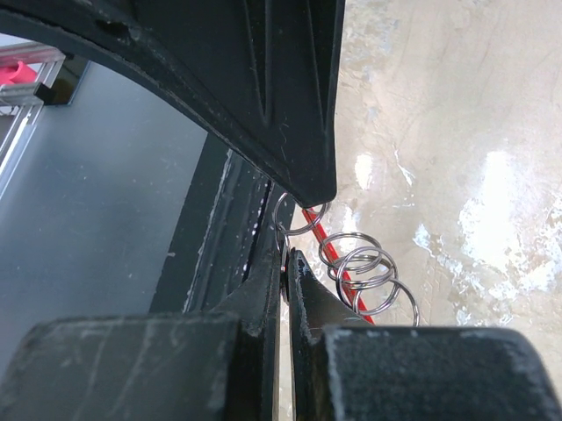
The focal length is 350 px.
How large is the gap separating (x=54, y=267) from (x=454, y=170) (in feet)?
1.776

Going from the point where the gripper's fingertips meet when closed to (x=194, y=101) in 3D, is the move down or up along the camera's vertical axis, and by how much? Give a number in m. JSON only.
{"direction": "up", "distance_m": 0.049}

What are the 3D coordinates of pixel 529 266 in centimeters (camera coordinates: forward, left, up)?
(29.9, -21.2, -4.4)

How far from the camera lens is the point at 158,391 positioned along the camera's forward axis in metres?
0.030

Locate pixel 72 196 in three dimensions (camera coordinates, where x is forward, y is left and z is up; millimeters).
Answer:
(534, 336, 30)

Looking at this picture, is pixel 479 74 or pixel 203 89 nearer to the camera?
pixel 203 89

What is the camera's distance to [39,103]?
2.174 ft

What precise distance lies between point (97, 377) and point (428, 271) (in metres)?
0.335

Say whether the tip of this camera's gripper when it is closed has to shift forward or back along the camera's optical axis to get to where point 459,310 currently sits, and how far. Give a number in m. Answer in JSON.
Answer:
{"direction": "forward", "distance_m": 0.157}

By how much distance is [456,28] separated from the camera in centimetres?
40.8

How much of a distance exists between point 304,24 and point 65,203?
55.6cm

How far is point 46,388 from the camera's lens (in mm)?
30

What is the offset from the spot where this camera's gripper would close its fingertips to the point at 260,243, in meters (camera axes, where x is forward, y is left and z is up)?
(0.252, 0.031, -0.014)

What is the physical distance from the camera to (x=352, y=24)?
46.8cm

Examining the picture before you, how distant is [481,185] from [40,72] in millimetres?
789

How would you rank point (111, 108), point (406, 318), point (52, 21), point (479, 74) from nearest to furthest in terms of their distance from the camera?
point (52, 21) → point (406, 318) → point (479, 74) → point (111, 108)

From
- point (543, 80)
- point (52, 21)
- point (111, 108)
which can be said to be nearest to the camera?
point (52, 21)

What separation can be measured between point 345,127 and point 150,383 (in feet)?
1.348

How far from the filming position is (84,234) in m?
0.494

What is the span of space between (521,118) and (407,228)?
0.527 feet

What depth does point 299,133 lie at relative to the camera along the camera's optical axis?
11.2cm

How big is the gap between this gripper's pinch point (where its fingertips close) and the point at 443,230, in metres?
0.241

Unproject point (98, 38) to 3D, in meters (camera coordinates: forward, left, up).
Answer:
(0.082, 0.046, 0.043)

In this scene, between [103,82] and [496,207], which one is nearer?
[496,207]

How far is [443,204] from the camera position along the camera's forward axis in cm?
34.3

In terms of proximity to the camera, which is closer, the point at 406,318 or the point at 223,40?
the point at 223,40

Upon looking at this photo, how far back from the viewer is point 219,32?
0.093 metres
